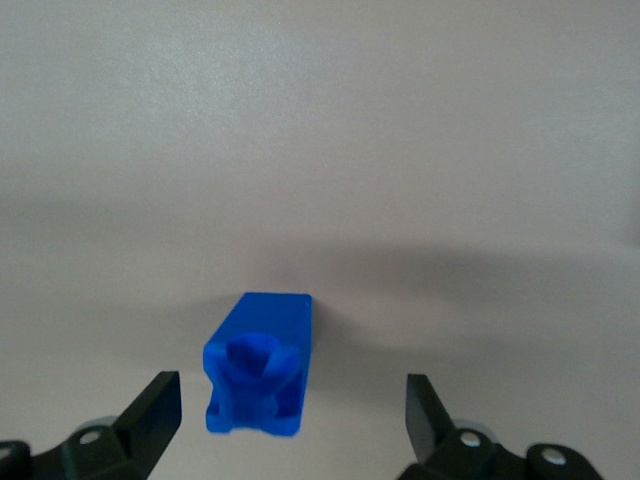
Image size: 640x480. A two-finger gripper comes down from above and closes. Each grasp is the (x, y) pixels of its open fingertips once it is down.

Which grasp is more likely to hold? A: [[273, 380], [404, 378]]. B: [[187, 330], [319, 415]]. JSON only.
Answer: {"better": "B", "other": "finger_hits_object"}

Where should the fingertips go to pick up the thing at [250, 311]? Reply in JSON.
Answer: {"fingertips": [[195, 361], [325, 365]]}

